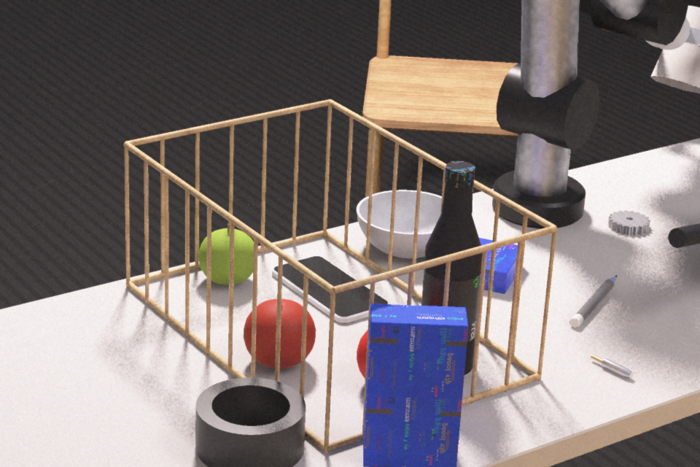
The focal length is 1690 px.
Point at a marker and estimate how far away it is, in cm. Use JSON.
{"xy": [592, 302], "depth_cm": 194.5}
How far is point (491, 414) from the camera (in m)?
1.735
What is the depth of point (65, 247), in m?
4.131
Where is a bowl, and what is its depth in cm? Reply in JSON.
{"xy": [401, 221], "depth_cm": 211.4}
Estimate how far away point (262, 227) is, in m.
2.035
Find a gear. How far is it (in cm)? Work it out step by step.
Location: (628, 222)
Opposite edges: (608, 220), (649, 225)
Size in the image = √((649 − 608)² + (225 − 220)²) = 41 px
True size ≈ 5.2 cm
Distance from the camera = focal length × true size ÷ size in the image = 1690 × 5.2 ÷ 41 = 214.3 cm
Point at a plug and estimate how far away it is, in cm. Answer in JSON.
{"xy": [614, 367], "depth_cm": 181.8}
